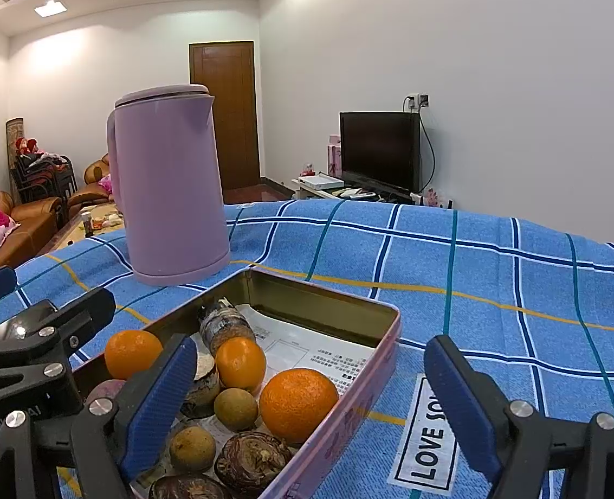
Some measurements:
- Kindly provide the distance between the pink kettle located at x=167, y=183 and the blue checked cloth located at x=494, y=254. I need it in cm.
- 37.4cm
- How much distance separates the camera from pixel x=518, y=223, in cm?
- 34.7cm
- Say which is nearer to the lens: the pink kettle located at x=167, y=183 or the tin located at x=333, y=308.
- the tin
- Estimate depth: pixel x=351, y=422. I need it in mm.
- 168mm
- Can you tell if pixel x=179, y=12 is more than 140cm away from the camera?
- yes
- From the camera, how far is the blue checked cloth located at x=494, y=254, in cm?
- 33.4cm
